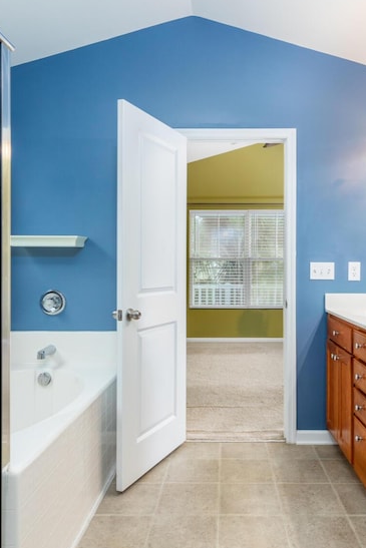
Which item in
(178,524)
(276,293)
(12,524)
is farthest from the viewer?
(276,293)

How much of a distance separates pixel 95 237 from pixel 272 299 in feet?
13.3

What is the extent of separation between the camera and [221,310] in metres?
6.44

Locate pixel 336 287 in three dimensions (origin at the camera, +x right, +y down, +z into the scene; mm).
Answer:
(997, 81, 2805)

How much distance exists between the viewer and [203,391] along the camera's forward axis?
4017 millimetres

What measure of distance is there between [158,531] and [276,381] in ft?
8.40

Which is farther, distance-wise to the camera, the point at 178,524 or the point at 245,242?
the point at 245,242

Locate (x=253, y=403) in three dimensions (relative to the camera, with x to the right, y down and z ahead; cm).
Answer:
(58, 105, 363)

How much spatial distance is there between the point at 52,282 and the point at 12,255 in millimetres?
311

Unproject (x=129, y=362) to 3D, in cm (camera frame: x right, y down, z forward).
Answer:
(-26, 44, 229)

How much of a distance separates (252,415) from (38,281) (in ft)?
5.95

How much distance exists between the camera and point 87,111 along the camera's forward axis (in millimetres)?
2895

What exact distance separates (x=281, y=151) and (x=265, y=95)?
3395 millimetres

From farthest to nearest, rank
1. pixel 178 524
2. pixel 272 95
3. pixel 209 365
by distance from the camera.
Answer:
1. pixel 209 365
2. pixel 272 95
3. pixel 178 524

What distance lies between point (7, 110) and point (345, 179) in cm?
208

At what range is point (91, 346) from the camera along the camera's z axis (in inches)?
114

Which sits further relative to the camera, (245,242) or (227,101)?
(245,242)

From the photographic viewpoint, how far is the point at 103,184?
9.46ft

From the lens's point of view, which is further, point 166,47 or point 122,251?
point 166,47

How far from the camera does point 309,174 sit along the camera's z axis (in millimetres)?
2795

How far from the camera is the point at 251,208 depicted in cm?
639

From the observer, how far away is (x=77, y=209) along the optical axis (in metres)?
2.91

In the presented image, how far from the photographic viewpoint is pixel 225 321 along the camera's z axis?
644 centimetres
